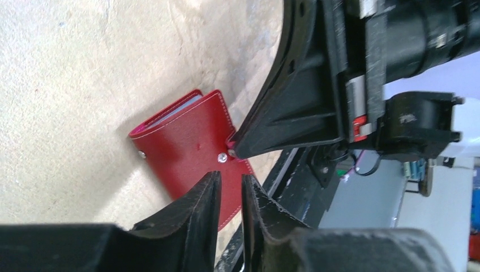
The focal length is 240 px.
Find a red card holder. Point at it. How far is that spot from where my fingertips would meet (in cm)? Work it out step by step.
Where the fingertips would meet: at (231, 177), depth ≈ 14.8 cm
Red card holder: at (180, 139), depth ≈ 17.9 cm
Ahead = object depth - fingertip depth = 17.9 - 14.8 = 3.1 cm
Right of the fingertips ≈ -3.8 cm
Down from the fingertips ≈ -2.3 cm
Total distance = √(ahead² + right² + down²) = √(3.1² + (-3.8)² + (-2.3)²) = 5.4 cm
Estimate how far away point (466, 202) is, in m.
2.179
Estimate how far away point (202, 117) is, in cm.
18.8
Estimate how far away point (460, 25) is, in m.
0.145
